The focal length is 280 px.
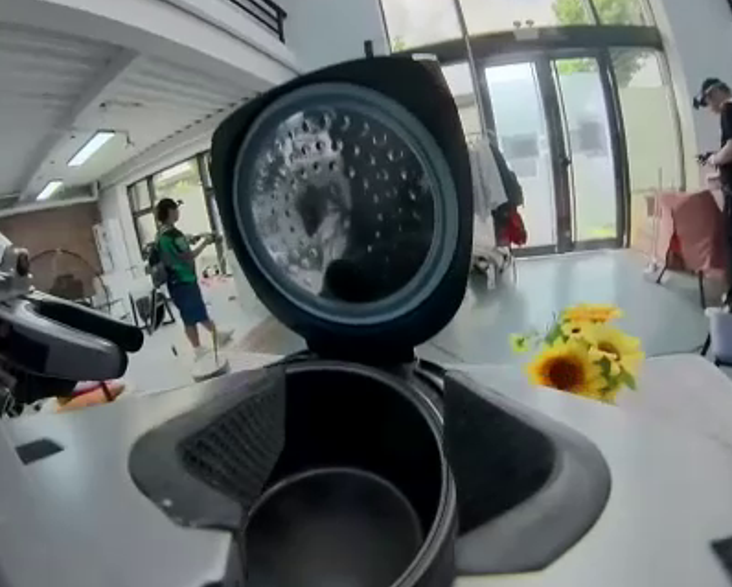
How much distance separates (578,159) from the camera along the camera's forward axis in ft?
7.984

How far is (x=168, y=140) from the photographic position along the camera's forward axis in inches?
133.70

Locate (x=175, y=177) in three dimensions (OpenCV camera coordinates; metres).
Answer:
(-3.372, -1.906, 4.020)

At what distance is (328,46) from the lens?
242.6 cm

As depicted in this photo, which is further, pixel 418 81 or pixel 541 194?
pixel 541 194

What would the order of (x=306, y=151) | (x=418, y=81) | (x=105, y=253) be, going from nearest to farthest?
(x=418, y=81)
(x=306, y=151)
(x=105, y=253)

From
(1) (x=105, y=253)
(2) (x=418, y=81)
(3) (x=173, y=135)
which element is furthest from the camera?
(1) (x=105, y=253)

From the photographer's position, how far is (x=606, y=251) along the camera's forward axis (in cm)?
268.4

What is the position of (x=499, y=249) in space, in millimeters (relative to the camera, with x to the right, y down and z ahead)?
(1397, -427, 2720)

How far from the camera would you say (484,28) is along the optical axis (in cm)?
209.8

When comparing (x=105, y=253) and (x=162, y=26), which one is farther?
(x=105, y=253)

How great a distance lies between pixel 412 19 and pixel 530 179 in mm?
2352

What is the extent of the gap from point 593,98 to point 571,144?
0.626 metres

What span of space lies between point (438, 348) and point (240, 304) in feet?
9.515

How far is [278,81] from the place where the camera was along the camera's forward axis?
2.185m

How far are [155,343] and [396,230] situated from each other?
3949mm

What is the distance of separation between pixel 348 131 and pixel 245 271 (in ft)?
0.651

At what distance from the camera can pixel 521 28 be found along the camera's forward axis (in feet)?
6.444

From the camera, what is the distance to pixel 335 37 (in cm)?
236.2

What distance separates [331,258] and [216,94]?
3.602 metres

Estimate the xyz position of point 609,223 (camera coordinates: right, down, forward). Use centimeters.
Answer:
(289.3, -69.9, 259.5)

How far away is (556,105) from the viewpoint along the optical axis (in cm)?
226.5

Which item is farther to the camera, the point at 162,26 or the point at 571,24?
the point at 571,24
